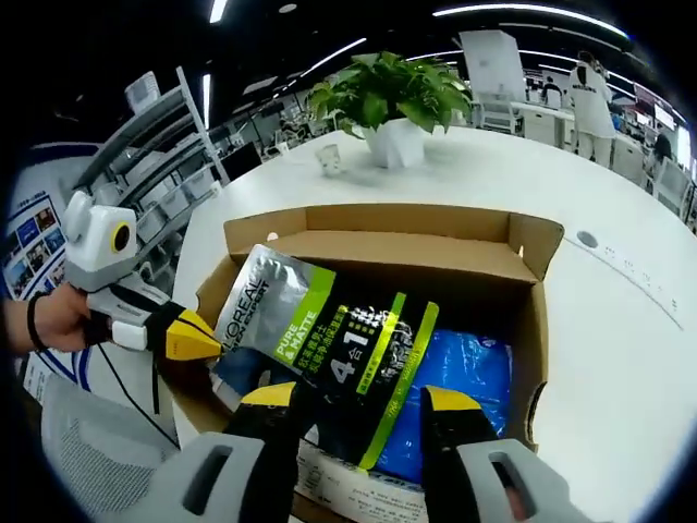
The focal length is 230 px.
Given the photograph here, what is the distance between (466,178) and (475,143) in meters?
0.328

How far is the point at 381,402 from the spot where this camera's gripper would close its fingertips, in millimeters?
17

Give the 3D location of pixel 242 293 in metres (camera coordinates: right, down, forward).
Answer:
(-0.096, 0.010, 0.171)

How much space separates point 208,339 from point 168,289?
6.349ft

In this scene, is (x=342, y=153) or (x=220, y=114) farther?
(x=220, y=114)

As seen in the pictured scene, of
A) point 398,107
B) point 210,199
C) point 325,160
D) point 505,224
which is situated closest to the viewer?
point 505,224

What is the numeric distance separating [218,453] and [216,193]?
1.415m

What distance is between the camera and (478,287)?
0.128 m

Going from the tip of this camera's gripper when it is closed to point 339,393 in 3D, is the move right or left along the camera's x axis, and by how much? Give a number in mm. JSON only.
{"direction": "left", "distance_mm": 24}

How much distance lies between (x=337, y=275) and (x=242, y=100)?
6.753 meters

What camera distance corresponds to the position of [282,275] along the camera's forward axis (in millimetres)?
173

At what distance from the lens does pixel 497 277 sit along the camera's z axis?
0.387ft

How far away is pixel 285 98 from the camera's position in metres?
4.511

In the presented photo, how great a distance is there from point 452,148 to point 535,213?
397mm

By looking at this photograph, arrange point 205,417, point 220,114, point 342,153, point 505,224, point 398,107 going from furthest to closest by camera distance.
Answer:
1. point 220,114
2. point 342,153
3. point 398,107
4. point 505,224
5. point 205,417

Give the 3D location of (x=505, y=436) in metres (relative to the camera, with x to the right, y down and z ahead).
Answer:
(0.077, 0.082, 0.082)

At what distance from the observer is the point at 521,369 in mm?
98

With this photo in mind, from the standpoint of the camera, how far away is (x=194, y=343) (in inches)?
5.45

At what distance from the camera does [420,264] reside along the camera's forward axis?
0.141m

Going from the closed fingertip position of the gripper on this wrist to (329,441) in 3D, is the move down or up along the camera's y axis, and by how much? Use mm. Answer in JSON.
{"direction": "down", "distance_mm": 40}

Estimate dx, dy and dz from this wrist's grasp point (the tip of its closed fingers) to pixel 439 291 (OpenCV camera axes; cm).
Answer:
(4.0, -4.8, 1.6)

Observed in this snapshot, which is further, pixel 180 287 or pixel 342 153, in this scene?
pixel 342 153

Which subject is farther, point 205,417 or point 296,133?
point 296,133

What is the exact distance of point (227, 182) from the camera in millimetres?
1565

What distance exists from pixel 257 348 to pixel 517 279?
180 mm

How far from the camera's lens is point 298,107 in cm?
482.1

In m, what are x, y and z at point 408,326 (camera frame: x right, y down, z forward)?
(0.031, 0.029, 0.141)
